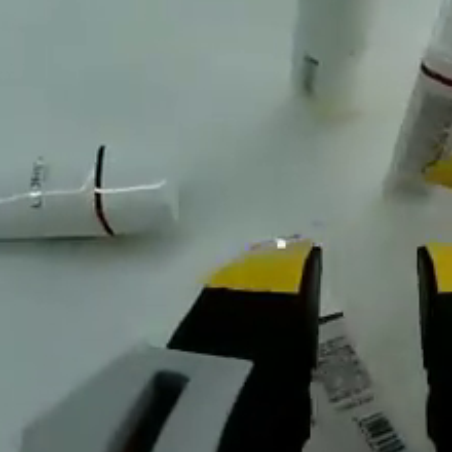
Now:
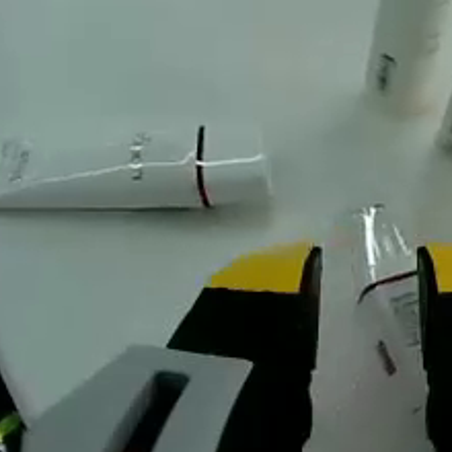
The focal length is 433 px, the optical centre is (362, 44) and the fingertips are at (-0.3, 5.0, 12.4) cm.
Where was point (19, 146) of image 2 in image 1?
out of view
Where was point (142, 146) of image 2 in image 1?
[42, 173]
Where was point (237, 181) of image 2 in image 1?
[141, 209]
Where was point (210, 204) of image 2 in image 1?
[114, 233]
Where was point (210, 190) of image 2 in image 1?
[111, 219]
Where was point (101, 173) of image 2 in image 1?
[3, 202]
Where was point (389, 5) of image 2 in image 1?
[309, 0]
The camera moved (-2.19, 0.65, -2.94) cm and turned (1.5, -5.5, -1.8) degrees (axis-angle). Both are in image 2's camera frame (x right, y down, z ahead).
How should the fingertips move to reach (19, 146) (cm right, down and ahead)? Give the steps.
Same point in image 1: out of view, so can't triangulate
Estimated depth ≈ 18.3 cm
Right of the camera ≈ -19.5 cm
Down from the camera ≈ 5.8 cm
From the fingertips = (right, down, depth) - fingertips = (-19.5, 5.8, 18.3) - (-0.3, 5.0, 12.4) = (-19.2, 0.8, 5.9) cm
Would the fingertips close on that exact spot? no
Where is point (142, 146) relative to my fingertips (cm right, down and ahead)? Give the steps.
Same point in image 1: (42, 173)
Lens distortion: too large to triangulate
Estimated depth ≈ 19.5 cm
Right of the camera ≈ -11.2 cm
Down from the camera ≈ 5.2 cm
From the fingertips = (right, down, depth) - fingertips = (-11.2, 5.2, 19.5) - (-0.3, 5.0, 12.4) = (-10.9, 0.2, 7.1) cm
Would the fingertips close on that exact spot? no
